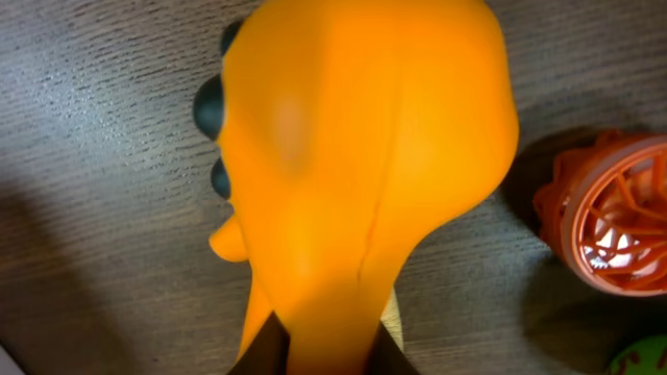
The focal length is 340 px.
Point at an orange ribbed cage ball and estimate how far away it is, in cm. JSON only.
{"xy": [615, 213], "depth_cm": 9.9}
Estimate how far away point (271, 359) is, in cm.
5.9
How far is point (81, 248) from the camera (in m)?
0.140
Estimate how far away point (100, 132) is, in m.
0.125
